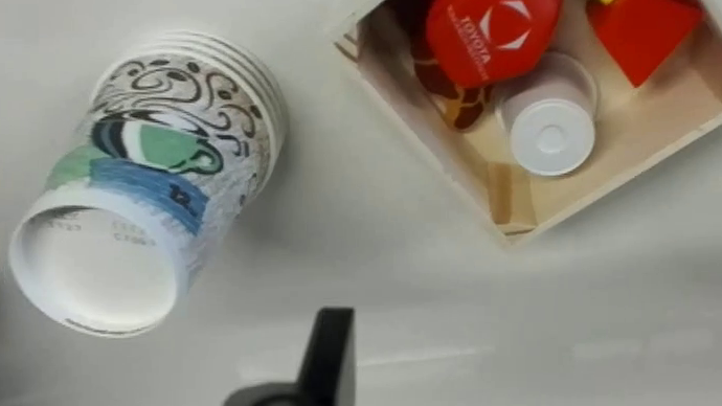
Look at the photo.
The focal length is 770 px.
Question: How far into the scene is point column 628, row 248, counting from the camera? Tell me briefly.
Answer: 41.7 cm, roughly.

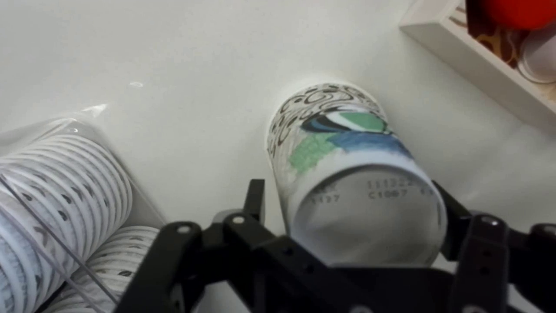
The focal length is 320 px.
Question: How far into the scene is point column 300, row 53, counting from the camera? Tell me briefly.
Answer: 23.0 cm, roughly.

